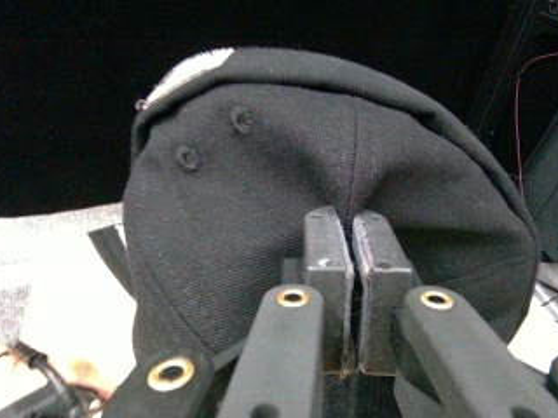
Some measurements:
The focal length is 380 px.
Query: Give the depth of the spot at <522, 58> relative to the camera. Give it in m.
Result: I'd say 1.197 m.
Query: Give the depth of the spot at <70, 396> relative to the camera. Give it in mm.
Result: Depth: 252 mm.
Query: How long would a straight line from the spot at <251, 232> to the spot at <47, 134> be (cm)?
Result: Roughly 117.1 cm.
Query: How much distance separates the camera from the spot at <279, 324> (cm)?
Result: I'd say 6.5 cm.
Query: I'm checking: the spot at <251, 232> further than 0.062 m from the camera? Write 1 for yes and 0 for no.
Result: 1
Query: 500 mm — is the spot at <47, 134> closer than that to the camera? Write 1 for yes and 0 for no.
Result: 0
